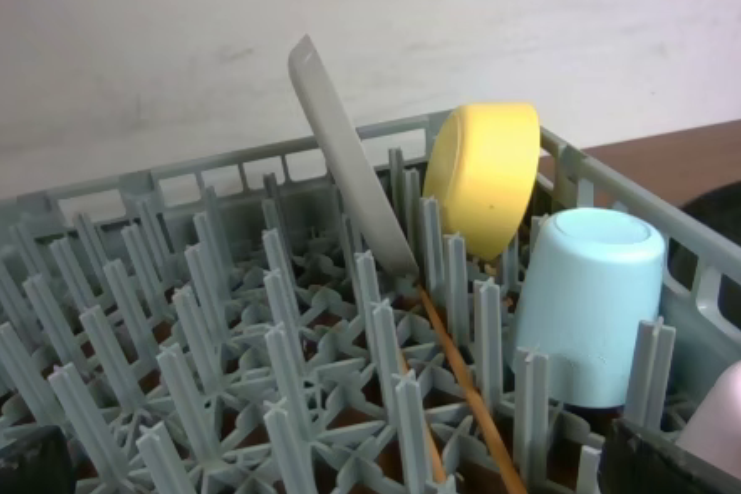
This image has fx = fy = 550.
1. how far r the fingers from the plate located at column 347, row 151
around 24.3 cm
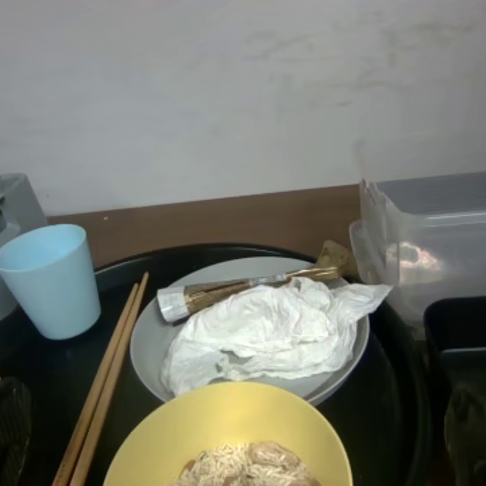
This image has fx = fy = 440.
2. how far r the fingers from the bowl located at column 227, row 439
around 16.6 cm
